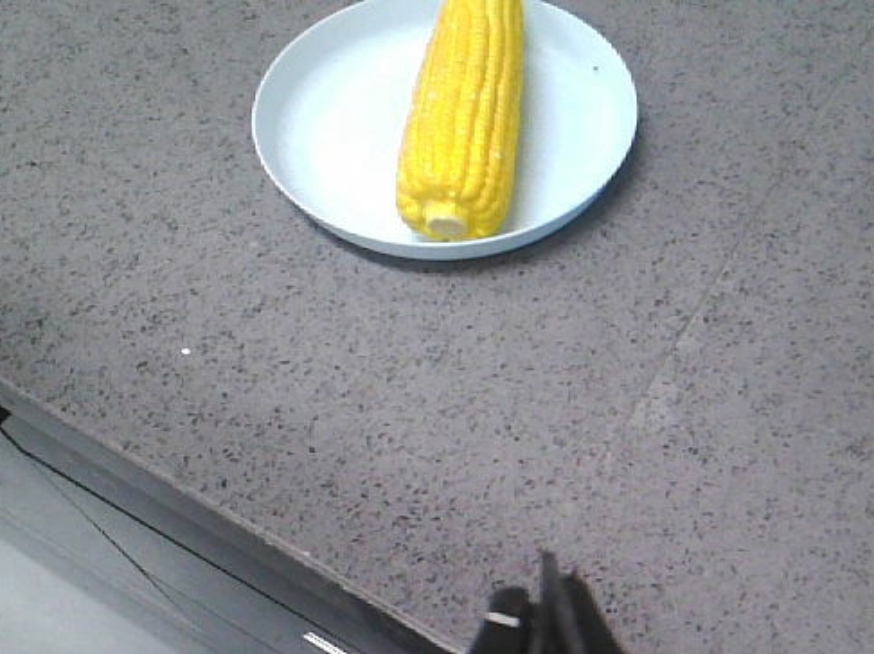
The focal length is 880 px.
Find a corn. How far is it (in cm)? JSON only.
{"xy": [459, 112], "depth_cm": 38.3}
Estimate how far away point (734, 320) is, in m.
0.384
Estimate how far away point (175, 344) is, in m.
0.377
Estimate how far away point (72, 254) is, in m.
0.403
